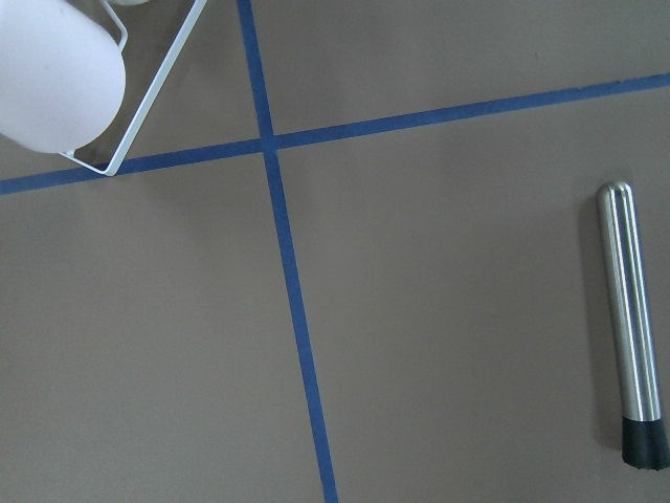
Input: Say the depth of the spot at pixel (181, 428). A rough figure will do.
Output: about 14 inches
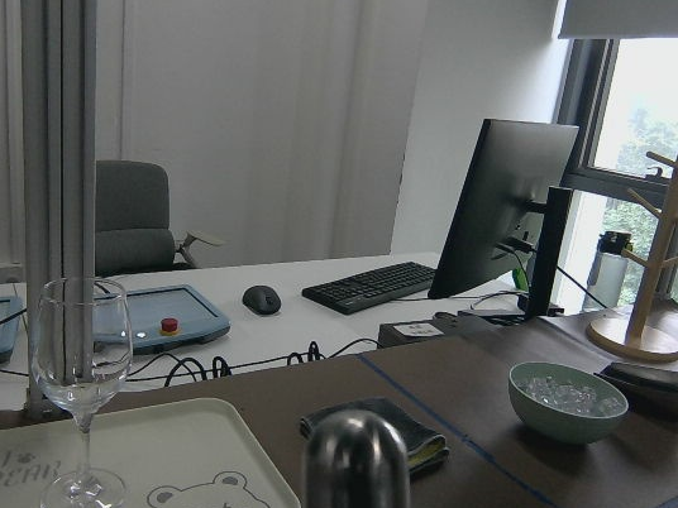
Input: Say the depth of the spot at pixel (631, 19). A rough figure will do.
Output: about 94 inches
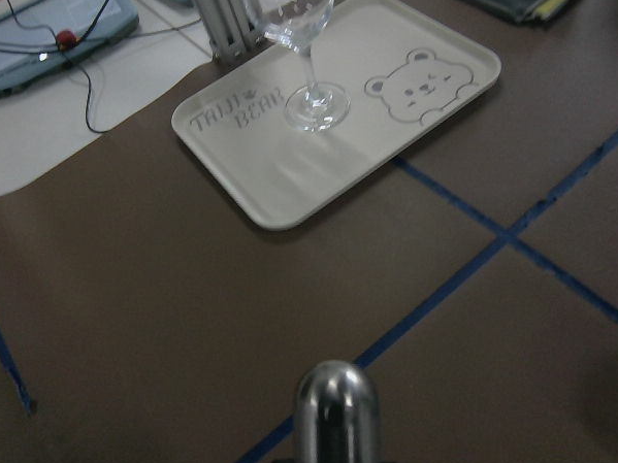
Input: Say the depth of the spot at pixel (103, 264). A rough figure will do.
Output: about 18 inches
